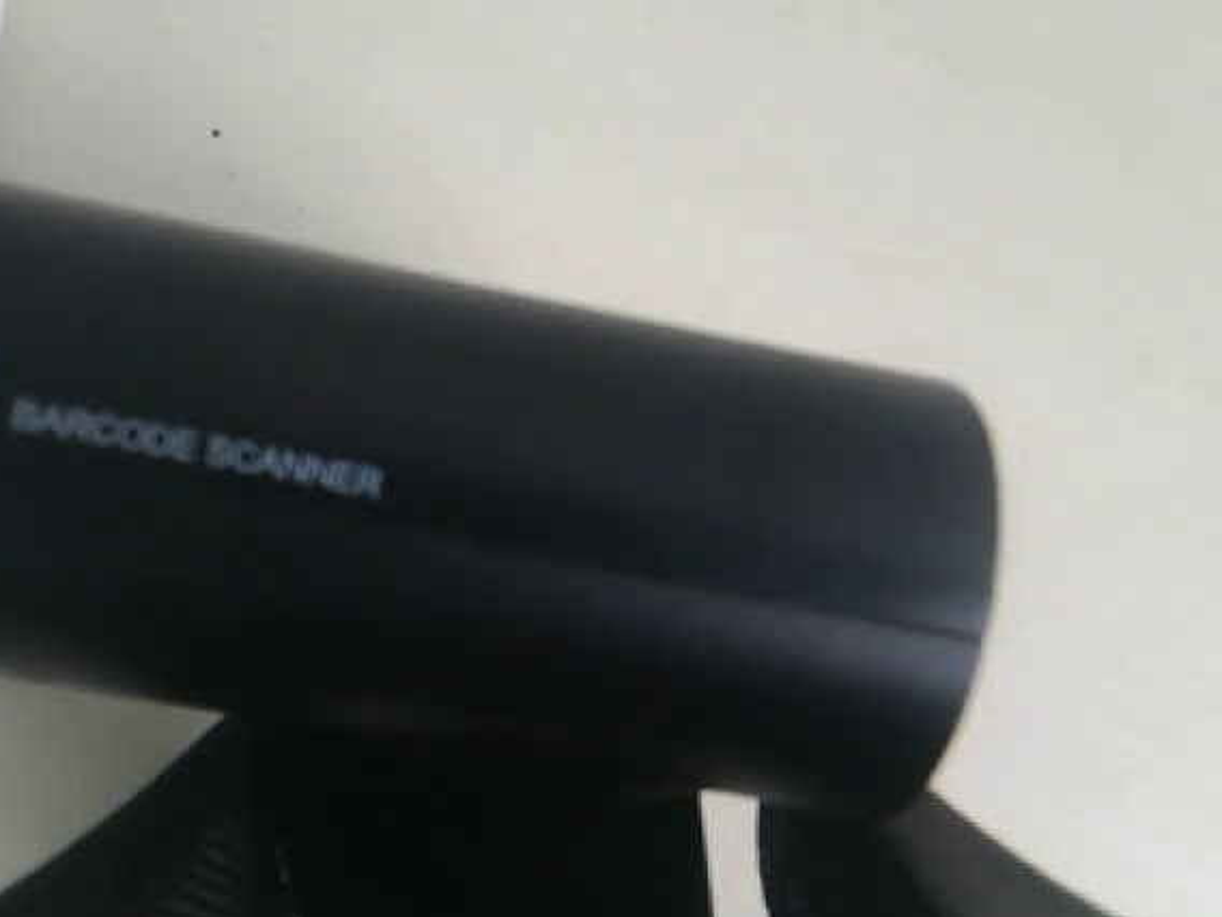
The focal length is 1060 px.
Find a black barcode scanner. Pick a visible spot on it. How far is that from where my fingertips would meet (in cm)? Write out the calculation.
Where the fingertips would meet: pixel (526, 756), depth ≈ 12.0 cm
Black barcode scanner: pixel (168, 461), depth ≈ 7.3 cm
Ahead = object depth − fingertip depth = 7.3 − 12.0 = -4.7 cm
Right of the fingertips ≈ -2.4 cm
Down from the fingertips ≈ -3.3 cm
Straight-line distance = √(ahead² + right² + down²) = √((-4.7)² + (-2.4)² + (-3.3)²) = 6.2 cm
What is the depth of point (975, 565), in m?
0.08
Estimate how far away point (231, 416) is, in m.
0.07
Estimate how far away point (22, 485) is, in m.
0.07
